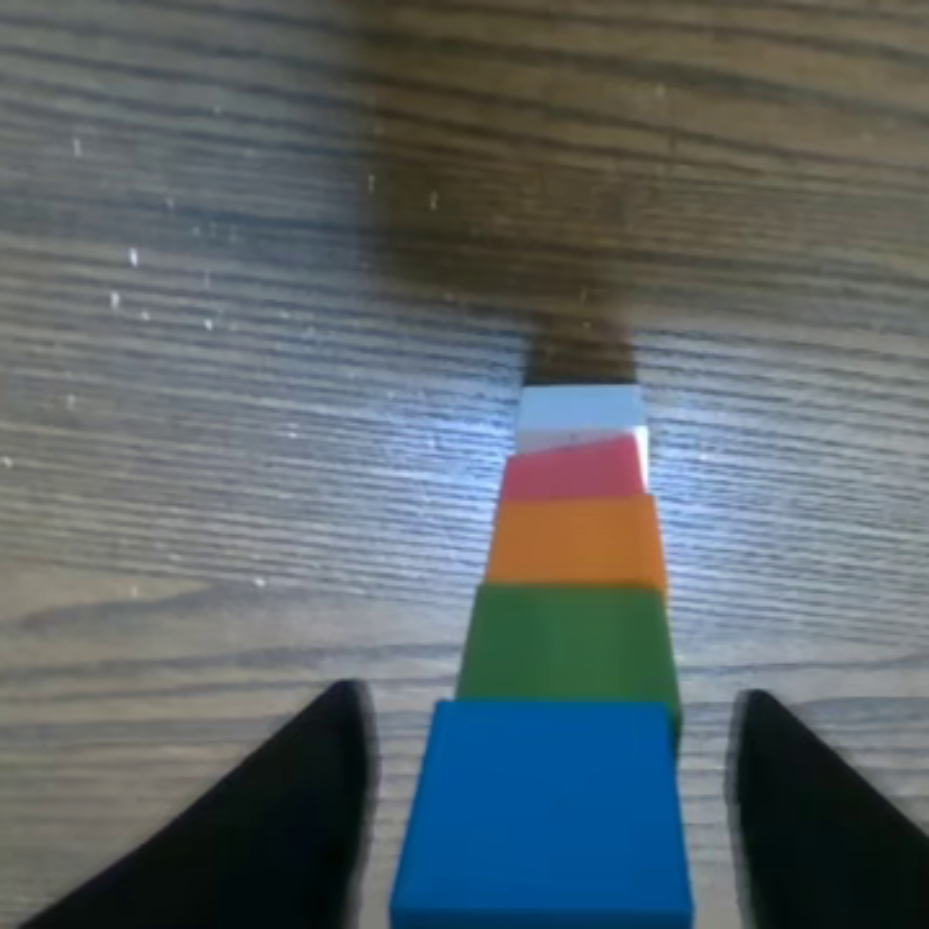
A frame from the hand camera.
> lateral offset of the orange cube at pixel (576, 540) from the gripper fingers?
right by 4 millimetres
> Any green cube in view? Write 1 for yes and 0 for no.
1
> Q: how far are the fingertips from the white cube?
86 millimetres
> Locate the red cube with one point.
(576, 465)
